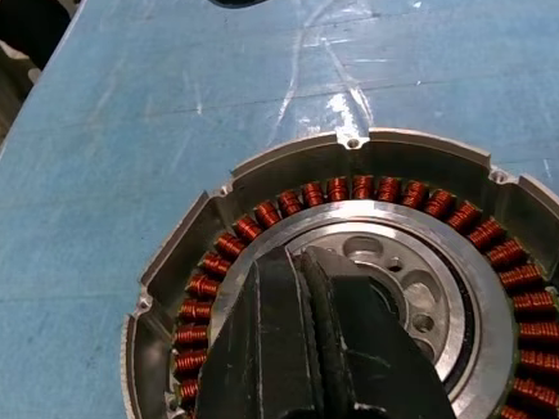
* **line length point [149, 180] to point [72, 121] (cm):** 6.1
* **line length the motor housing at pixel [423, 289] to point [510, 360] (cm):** 2.1
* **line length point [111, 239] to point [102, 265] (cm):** 1.0
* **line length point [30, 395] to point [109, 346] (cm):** 2.5
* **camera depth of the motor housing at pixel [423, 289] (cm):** 11.0
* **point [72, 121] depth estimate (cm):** 21.3
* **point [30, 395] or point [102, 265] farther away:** point [102, 265]
